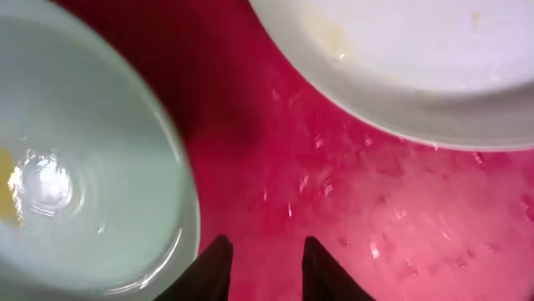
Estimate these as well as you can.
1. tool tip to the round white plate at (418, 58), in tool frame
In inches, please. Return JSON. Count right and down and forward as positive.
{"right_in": 2.4, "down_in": -2.3, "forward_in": 1.6}
